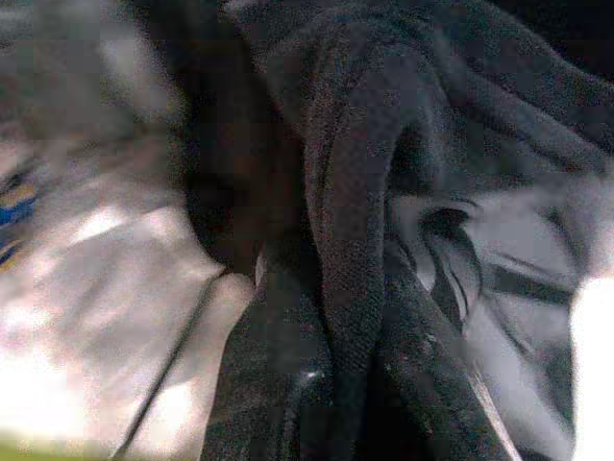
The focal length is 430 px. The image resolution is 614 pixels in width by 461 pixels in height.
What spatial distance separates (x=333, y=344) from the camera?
2.43 inches

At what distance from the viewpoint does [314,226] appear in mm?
68

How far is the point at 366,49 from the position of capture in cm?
6.3

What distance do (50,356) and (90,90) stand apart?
56.9cm

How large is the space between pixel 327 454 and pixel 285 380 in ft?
0.046

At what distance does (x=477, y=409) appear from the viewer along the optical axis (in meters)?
0.054

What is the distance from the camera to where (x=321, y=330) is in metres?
0.062

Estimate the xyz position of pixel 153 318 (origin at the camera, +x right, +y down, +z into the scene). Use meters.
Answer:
(-0.323, 0.186, 0.890)

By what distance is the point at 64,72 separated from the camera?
82.2cm

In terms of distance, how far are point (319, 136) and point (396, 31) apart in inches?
0.85

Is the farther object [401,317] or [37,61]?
[37,61]

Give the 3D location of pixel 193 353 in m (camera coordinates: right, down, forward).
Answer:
(-0.226, 0.244, 0.841)

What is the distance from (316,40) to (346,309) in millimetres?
47

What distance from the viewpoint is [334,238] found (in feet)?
0.202

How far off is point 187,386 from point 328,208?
0.852 metres

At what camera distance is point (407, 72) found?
0.198 ft

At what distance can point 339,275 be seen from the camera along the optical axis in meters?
0.062

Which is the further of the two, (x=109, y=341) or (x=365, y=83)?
(x=109, y=341)

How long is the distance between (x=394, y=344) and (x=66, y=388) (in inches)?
37.07

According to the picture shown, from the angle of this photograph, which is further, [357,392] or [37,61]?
[37,61]

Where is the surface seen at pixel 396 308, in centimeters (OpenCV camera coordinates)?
(1.3, 1.2, 6.3)
